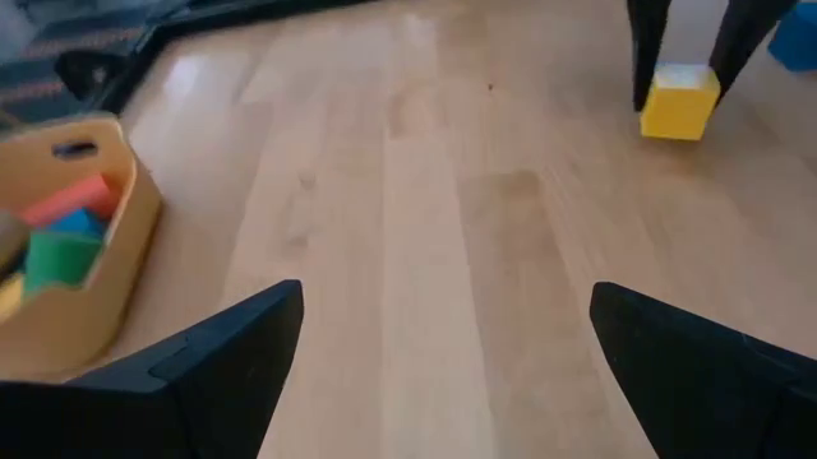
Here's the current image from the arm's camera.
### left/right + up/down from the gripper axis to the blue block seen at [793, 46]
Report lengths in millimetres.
right 237 mm, up 79 mm

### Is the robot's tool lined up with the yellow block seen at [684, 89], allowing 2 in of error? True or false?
false

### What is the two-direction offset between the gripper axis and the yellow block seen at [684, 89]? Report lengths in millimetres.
right 135 mm, up 53 mm

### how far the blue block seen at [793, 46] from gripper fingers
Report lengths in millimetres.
318 mm

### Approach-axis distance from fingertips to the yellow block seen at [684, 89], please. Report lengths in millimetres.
135 mm

